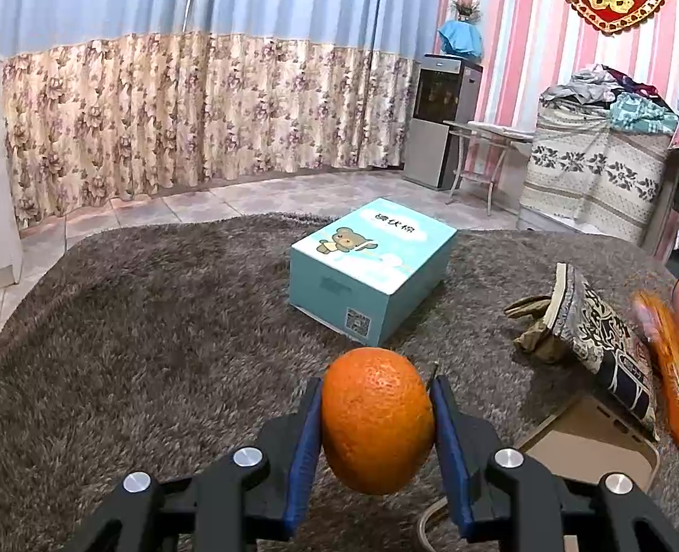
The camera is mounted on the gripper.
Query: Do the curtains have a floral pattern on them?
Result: Yes, on their lower part.
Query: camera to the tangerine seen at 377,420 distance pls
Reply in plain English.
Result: Approximately 9.1 cm.
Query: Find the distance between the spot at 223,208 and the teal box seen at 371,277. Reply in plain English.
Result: They're about 185.1 cm apart.
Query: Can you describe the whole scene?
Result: A black gripper with blue pads grips an orange citrus fruit over a shaggy grey-brown covering, where a teal box with a cartoon bear, a patterned package, an orange package and a beige tray also lie. Behind it is a tiled floor with long blue and floral curtains. On the right are a pink striped wall, a cabinet, a small table and a pile of clothes on top of a cloth-covered object.
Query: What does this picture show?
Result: A two-fingered gripper holds an orange fruit above a fuzzy surface with a box and some packages on it, in a room with curtains.
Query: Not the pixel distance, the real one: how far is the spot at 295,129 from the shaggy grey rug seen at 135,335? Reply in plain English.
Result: The distance is about 239.3 cm.
